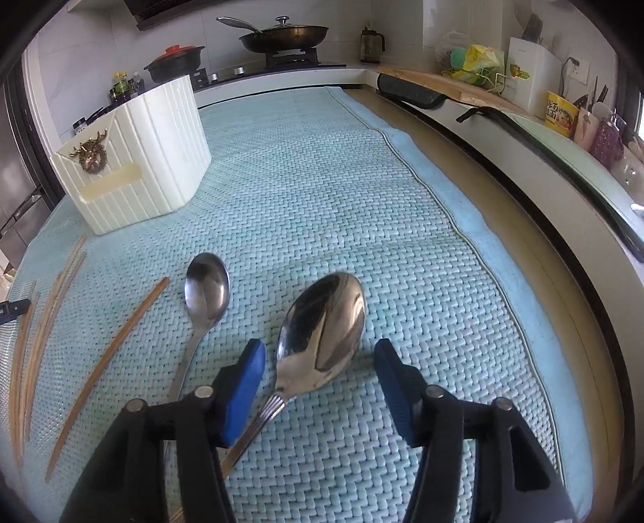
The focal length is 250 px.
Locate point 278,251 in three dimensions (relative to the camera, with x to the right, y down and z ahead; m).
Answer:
(-0.030, -0.007, 0.174)

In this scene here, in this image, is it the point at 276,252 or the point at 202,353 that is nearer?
the point at 202,353

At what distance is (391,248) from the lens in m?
0.169

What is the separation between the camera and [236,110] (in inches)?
18.38

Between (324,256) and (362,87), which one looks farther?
(362,87)

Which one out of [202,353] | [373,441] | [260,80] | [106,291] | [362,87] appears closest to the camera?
[373,441]

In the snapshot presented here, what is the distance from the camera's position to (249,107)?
1.538 ft

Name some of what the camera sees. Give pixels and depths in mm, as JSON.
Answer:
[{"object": "holder", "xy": [133, 160], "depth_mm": 161}, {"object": "mat", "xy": [362, 193], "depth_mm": 214}, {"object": "small spoon", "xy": [206, 290], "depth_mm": 130}, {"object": "large spoon", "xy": [322, 326], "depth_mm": 103}]

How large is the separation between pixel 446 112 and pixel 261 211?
313mm

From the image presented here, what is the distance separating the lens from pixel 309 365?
100 mm

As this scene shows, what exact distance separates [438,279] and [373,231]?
0.060 metres

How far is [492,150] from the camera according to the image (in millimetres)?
225

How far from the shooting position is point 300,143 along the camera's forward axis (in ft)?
0.936

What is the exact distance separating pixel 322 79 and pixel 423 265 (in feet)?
2.125

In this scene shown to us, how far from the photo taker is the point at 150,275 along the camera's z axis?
16.4cm

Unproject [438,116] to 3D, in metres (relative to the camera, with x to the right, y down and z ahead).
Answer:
(0.184, -0.233, 0.313)

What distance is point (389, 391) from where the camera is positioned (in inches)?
3.37

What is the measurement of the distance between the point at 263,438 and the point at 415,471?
2.99 inches
